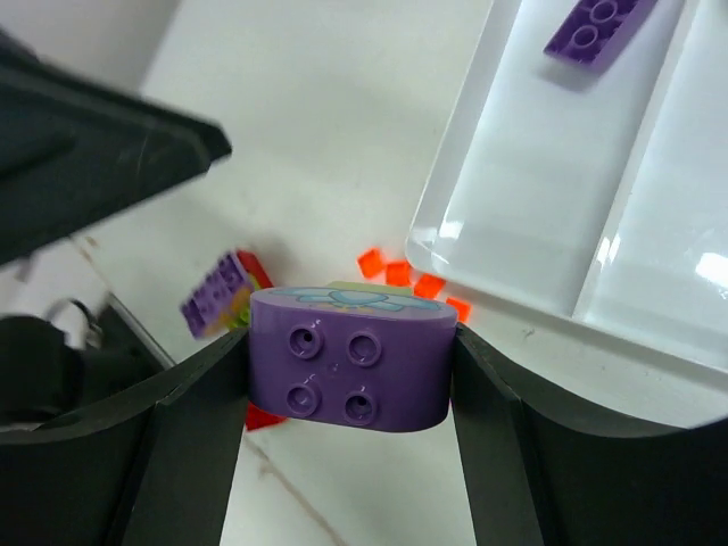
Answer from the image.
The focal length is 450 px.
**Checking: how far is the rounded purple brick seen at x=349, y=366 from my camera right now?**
About 11.7 cm.

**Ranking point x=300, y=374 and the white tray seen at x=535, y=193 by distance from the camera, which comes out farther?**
The white tray seen at x=535, y=193.

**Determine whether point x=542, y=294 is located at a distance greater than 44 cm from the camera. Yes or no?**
No.

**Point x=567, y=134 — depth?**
About 26.6 cm.

